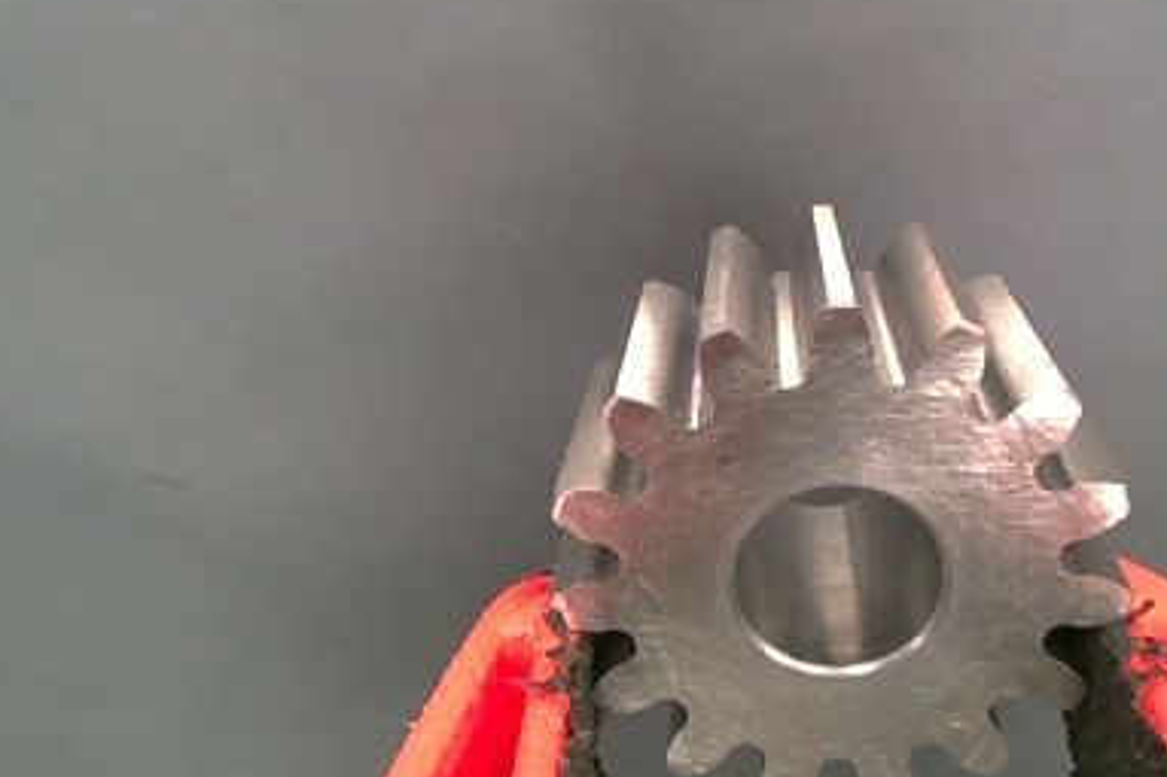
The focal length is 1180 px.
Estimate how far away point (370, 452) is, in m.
0.175
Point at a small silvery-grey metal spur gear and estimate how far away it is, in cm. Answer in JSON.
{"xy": [833, 479], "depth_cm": 7.9}
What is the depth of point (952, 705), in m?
0.086
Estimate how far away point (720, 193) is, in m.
0.164
